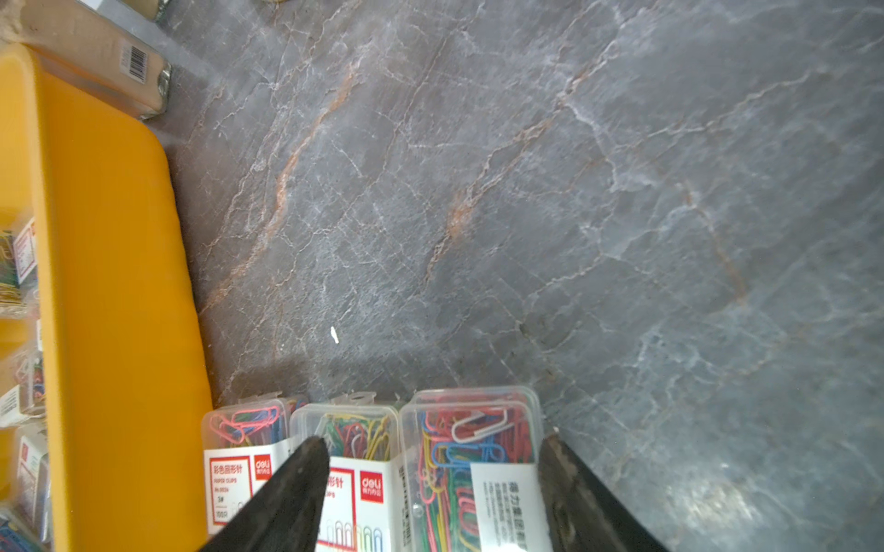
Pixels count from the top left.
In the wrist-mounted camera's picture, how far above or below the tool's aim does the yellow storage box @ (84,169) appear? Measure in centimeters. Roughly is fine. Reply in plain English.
In the gripper frame, the vertical correction needed to align with the yellow storage box is 6 centimeters up.

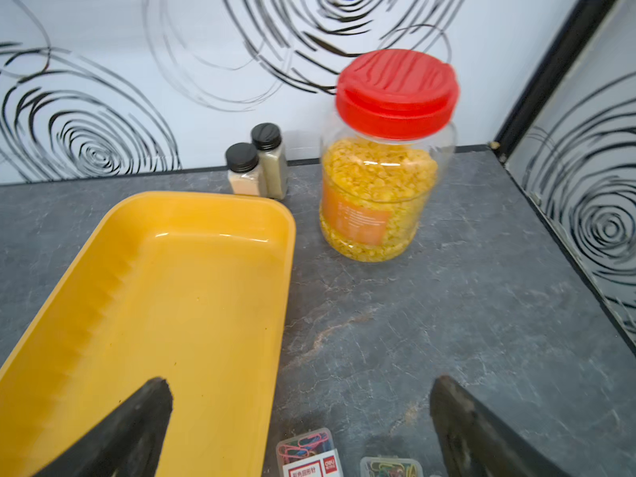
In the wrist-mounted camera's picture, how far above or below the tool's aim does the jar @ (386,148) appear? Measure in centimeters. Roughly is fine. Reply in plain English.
In the gripper frame, the vertical correction needed to align with the jar @ (386,148) is 5 centimeters up.

